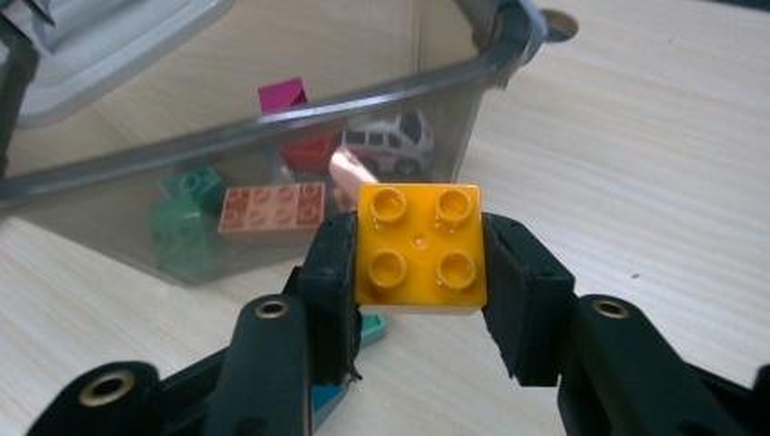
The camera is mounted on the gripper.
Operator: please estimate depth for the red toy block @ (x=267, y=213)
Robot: 19.1 cm or so.
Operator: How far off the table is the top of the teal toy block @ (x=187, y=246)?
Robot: Its top is 9.3 cm up.
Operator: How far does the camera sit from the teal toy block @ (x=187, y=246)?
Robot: The teal toy block @ (x=187, y=246) sits about 19.9 cm away.
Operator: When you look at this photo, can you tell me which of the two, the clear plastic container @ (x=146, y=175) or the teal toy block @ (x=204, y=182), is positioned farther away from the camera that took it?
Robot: Farther: the teal toy block
